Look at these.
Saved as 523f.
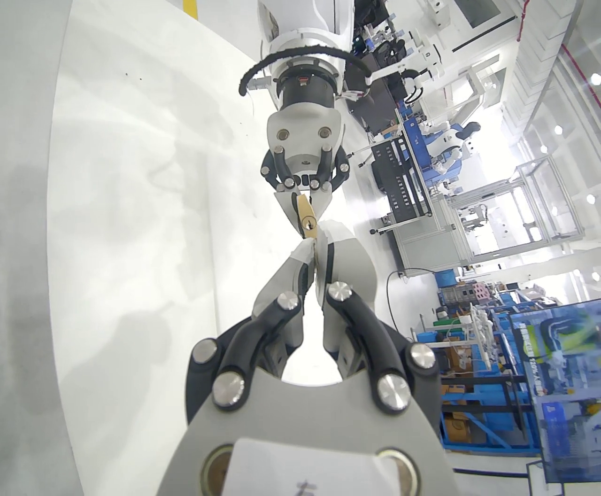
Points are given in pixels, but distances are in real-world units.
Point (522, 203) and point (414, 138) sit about 1.63 m from each other.
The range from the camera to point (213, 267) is 0.28 m.
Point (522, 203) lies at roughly 2.63 m from the camera.
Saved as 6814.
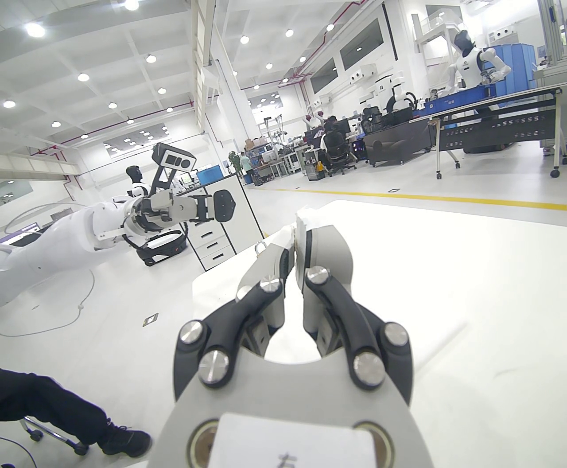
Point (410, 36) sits 4.86 m from the camera.
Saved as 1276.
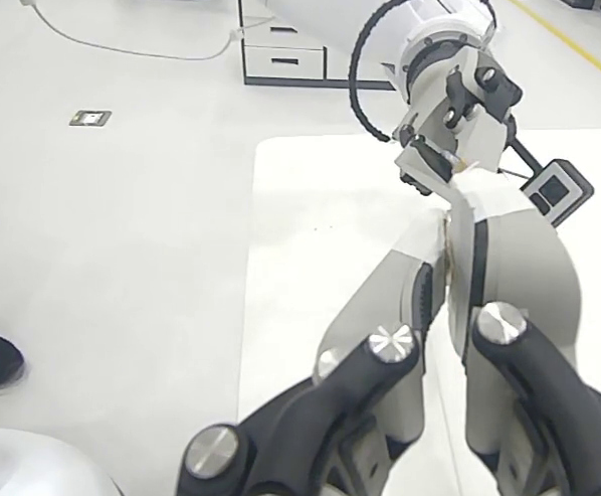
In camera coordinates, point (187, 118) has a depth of 2.31 m.
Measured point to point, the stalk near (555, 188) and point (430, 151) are 0.10 m apart.
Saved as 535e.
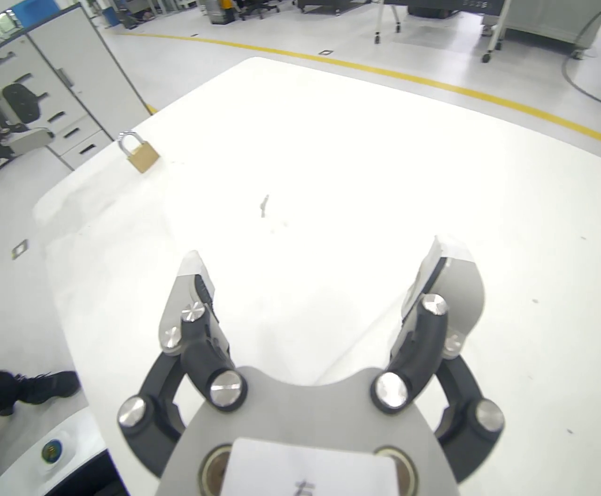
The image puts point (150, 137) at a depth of 0.43 m.
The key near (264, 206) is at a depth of 0.28 m.
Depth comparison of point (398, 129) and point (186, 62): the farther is point (186, 62).
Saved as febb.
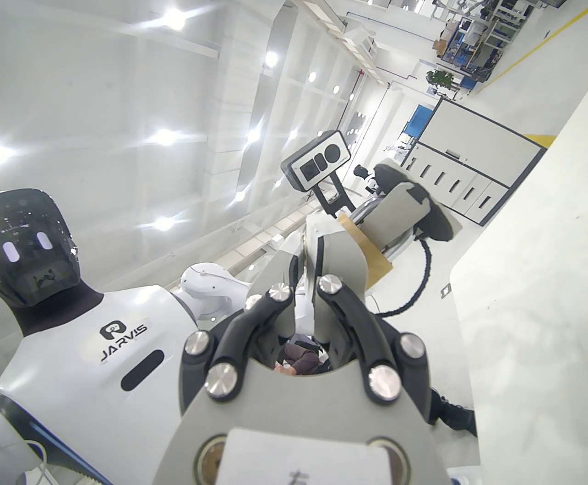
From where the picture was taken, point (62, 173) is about 2.21 m away.
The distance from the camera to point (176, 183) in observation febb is 3.48 m.
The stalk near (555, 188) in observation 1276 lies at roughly 0.30 m from the camera.
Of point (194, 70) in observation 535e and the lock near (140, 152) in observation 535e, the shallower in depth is the lock near (140, 152) in observation 535e.
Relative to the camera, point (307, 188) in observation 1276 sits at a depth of 0.59 m.
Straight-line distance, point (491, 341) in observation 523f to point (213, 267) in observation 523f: 3.52 m.
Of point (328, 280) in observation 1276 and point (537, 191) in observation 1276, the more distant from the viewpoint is point (328, 280) in observation 1276.
